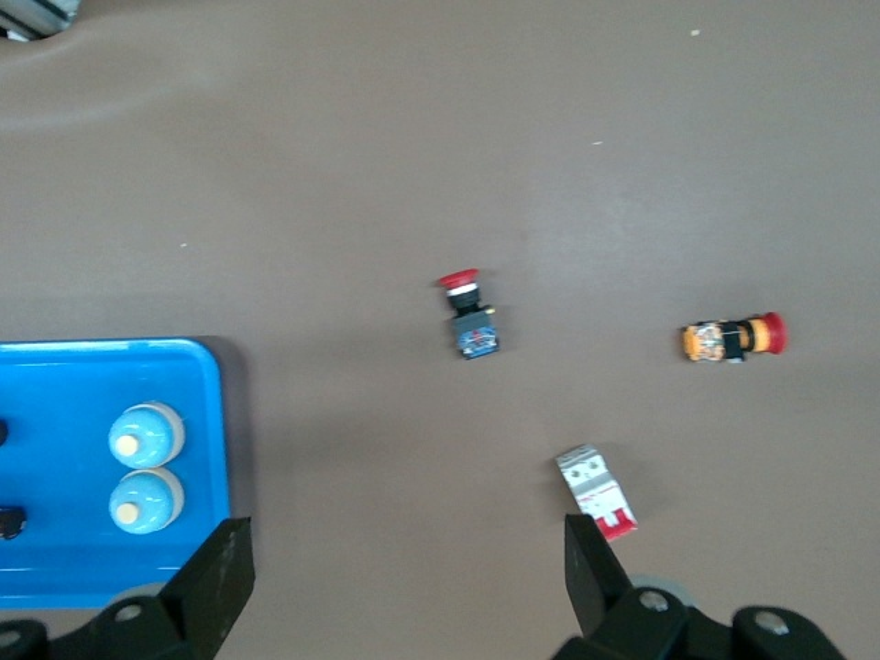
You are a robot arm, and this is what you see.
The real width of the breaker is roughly 0.037 m.
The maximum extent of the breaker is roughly 0.084 m.
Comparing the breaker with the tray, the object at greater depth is the tray.
